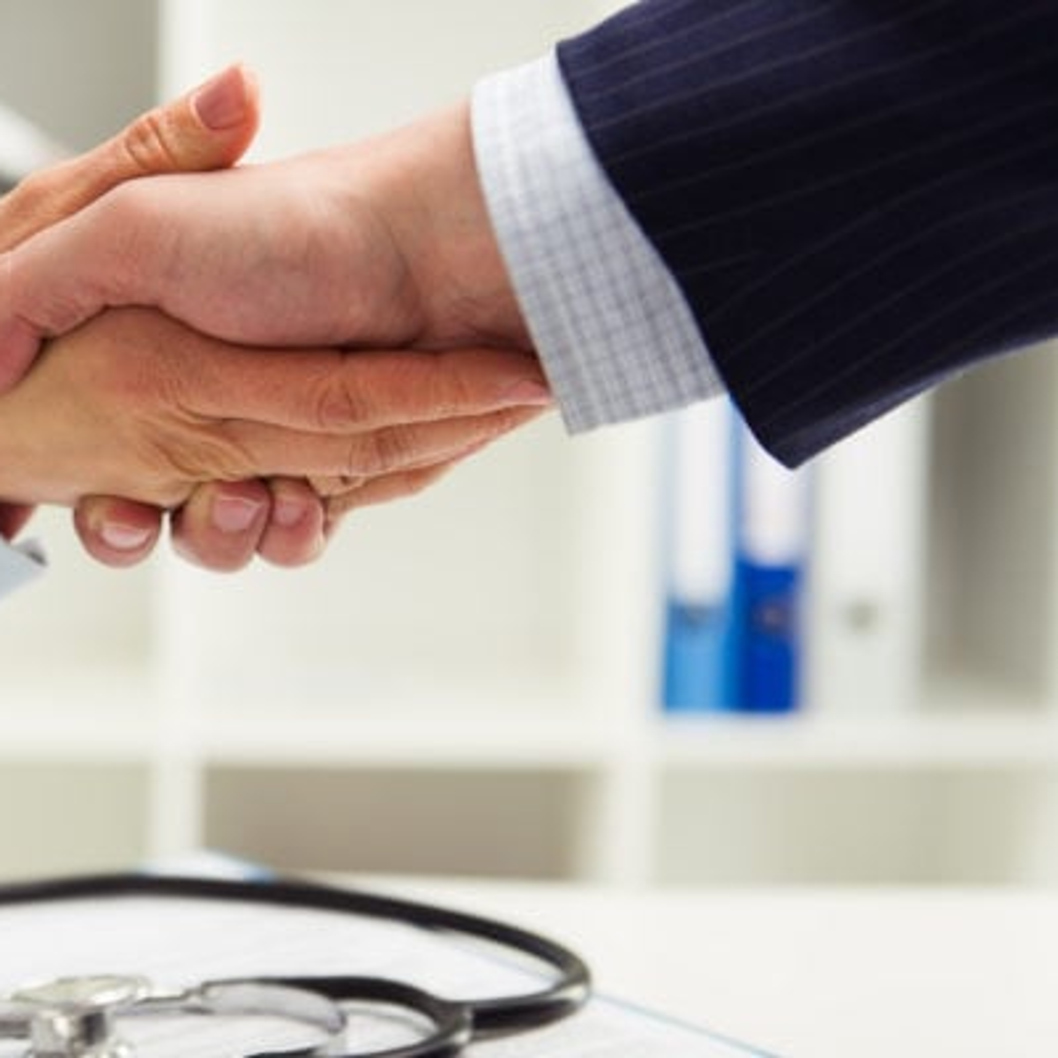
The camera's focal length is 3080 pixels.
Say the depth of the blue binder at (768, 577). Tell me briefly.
2.71 m from the camera.
